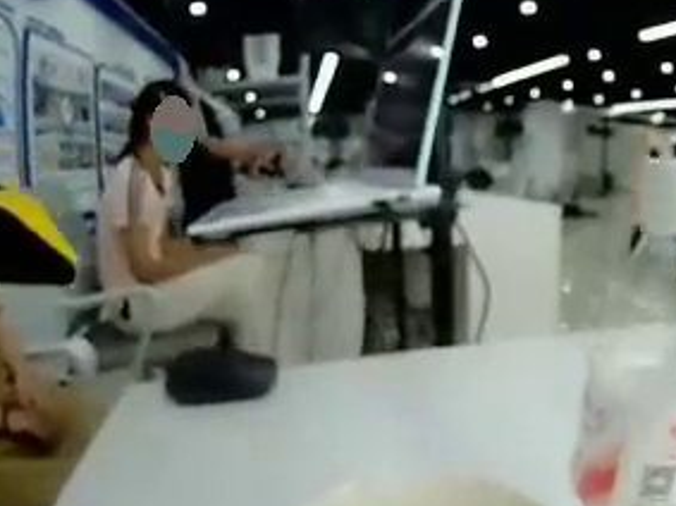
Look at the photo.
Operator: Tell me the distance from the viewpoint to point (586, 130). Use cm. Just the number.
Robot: 434.5
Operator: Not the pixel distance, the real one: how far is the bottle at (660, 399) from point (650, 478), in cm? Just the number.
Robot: 2.5
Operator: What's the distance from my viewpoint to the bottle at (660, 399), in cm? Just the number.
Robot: 11.4
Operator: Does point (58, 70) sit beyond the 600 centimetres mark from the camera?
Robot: No
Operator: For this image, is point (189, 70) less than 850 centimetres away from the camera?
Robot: Yes
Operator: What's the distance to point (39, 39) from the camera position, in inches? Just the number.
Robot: 89.8
